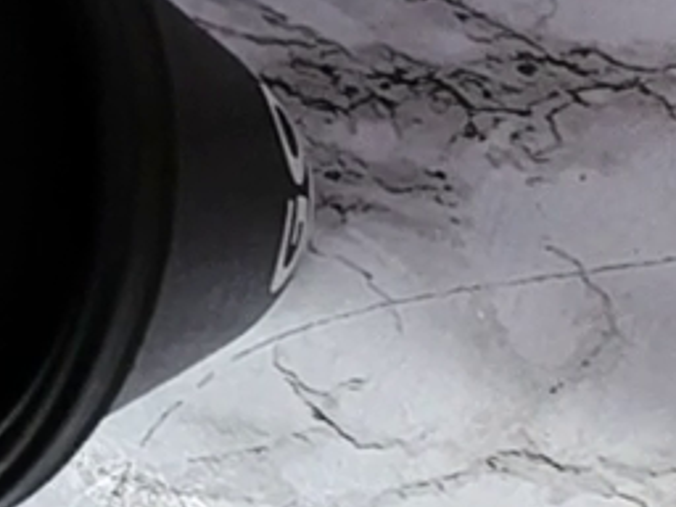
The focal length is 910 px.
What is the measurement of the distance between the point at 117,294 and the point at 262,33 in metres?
0.119

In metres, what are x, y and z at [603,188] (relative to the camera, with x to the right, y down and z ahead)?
(0.052, -0.011, 0.173)

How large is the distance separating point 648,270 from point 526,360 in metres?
0.029

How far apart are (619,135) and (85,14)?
0.122 m

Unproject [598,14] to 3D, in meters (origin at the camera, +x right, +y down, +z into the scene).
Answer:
(0.052, -0.045, 0.172)

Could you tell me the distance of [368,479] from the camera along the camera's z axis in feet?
0.611

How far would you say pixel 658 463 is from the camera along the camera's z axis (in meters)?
0.171

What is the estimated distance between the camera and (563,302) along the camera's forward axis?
0.575 feet

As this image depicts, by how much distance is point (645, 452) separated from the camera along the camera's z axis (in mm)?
172

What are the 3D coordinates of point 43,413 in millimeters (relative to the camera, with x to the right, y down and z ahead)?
(-27, 15, 80)

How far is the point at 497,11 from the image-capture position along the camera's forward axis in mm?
177

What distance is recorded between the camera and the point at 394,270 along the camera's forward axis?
0.603 ft

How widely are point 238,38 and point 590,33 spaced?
0.074m

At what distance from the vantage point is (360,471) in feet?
0.612

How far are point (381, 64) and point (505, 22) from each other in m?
0.027

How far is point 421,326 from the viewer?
183 mm

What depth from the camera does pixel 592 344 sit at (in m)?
0.174
